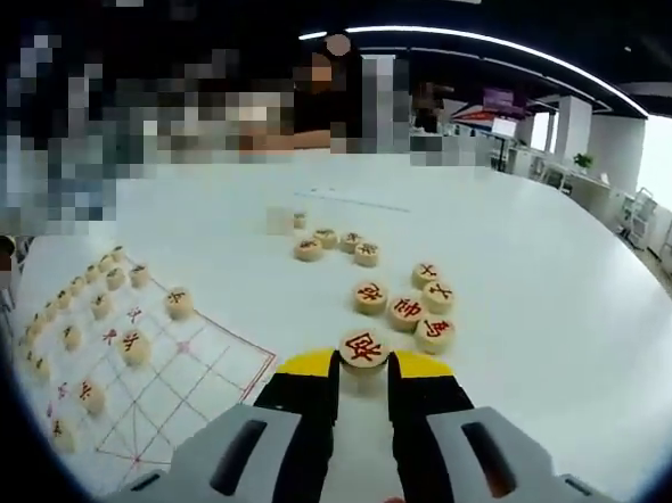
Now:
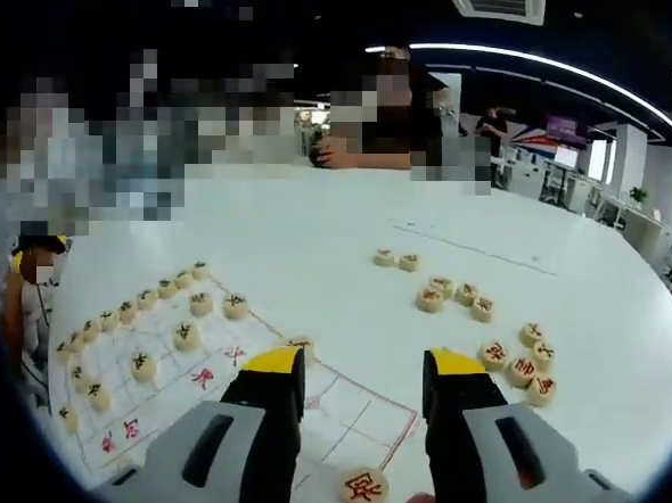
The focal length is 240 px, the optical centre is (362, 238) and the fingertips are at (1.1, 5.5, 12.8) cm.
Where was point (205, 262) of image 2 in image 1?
[122, 245]
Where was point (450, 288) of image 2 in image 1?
[333, 237]
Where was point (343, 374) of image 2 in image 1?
[212, 320]
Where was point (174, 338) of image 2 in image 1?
[93, 310]
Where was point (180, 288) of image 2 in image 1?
[103, 271]
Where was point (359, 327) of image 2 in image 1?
[235, 278]
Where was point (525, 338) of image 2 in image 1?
[415, 279]
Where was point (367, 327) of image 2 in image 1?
[243, 277]
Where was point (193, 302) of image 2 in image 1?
[108, 277]
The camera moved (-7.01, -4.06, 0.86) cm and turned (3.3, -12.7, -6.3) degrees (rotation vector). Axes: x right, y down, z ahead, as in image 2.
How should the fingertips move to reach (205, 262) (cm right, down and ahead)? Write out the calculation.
Same point in image 1: (122, 245)
Lens distortion: too large to triangulate
Depth by eye ≈ 25.6 cm
Right of the camera ≈ -19.8 cm
Down from the camera ≈ 3.0 cm
From the fingertips = (right, down, depth) − fingertips = (-19.8, 3.0, 25.6) − (1.1, 5.5, 12.8) = (-20.9, -2.5, 12.8) cm
Between the fingers? no
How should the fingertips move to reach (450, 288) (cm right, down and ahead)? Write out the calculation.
Same point in image 1: (333, 237)
Lens distortion: too large to triangulate
Depth by eye ≈ 24.0 cm
Right of the camera ≈ 9.4 cm
Down from the camera ≈ 5.3 cm
From the fingertips = (right, down, depth) − fingertips = (9.4, 5.3, 24.0) − (1.1, 5.5, 12.8) = (8.3, -0.2, 11.2) cm
Between the fingers? no
